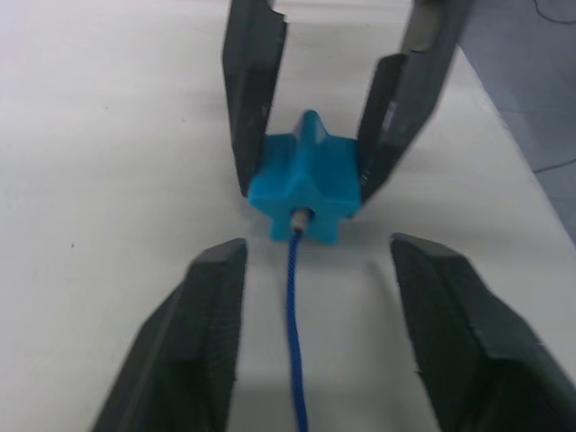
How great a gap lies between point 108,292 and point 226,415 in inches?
2.16

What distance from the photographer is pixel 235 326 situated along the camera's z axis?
0.074 m

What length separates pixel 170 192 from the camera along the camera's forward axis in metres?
0.123

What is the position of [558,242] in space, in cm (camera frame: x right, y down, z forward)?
(9.3, 0.9, 12.1)

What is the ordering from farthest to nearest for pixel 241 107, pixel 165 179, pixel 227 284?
pixel 165 179 → pixel 241 107 → pixel 227 284

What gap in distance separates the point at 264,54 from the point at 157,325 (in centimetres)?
6.8

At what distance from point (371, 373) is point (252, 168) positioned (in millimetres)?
63

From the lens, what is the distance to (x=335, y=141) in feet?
0.345

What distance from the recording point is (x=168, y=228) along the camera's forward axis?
4.50 inches

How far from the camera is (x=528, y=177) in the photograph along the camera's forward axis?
5.47 inches

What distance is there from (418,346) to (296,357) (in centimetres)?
3.0

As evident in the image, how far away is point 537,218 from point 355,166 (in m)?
0.077

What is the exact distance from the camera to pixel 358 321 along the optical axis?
0.098 m

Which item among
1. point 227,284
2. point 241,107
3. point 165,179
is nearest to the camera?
point 227,284

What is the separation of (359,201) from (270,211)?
0.025 metres

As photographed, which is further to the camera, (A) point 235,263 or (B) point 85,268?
(B) point 85,268

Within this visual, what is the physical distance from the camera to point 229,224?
115 millimetres

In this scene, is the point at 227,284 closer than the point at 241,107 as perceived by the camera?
Yes

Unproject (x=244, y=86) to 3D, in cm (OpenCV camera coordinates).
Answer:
(-1.1, -3.4, 9.3)

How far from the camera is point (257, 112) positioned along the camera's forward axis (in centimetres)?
9.6

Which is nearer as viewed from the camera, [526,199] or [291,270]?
[291,270]

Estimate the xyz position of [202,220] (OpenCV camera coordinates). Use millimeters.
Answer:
(-28, 1, 116)

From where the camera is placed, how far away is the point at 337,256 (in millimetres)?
110
